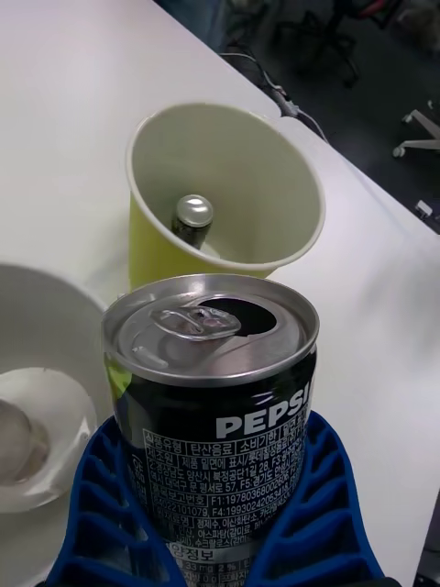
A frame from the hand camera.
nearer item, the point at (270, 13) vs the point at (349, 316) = The point at (349, 316).
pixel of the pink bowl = No pink bowl visible.
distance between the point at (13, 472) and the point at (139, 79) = 0.685 meters.
